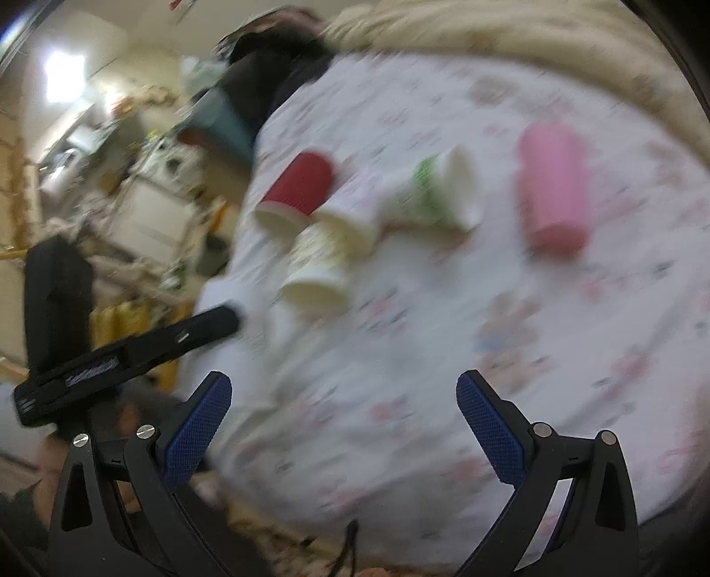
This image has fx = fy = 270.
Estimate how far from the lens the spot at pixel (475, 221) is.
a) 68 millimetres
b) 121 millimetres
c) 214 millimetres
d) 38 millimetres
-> c
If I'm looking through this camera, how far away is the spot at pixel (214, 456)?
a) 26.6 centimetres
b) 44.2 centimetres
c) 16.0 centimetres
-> a
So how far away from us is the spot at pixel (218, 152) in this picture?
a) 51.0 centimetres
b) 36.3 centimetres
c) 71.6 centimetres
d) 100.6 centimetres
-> a
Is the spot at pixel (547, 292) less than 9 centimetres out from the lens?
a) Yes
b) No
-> b
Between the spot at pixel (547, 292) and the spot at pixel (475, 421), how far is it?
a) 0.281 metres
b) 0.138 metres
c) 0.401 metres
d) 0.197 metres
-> b
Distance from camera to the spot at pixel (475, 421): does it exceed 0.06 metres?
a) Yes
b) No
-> a
